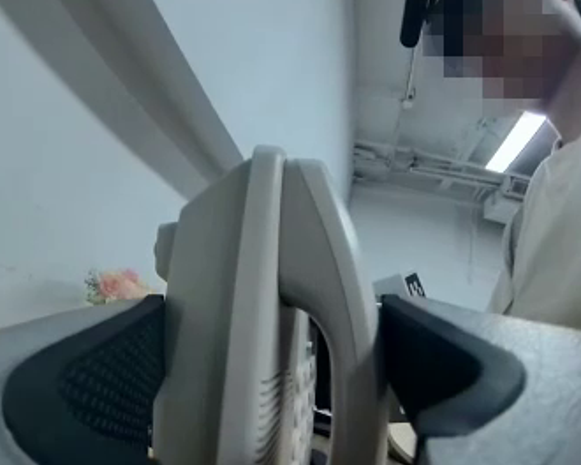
**Question:** Give the 3D distance separating the spot at (425,134) and the spot at (226,125).
A. 75 centimetres B. 135 centimetres C. 436 centimetres D. 243 centimetres
**Answer:** D. 243 centimetres

**Question:** Would you say the spot at (509,161) sits under 80 centimetres away from the camera?
A. No B. Yes
**Answer:** A. No

**Question:** What distance is the spot at (407,240) from the camera at?
A. 513 centimetres B. 187 centimetres C. 848 centimetres D. 310 centimetres
**Answer:** D. 310 centimetres

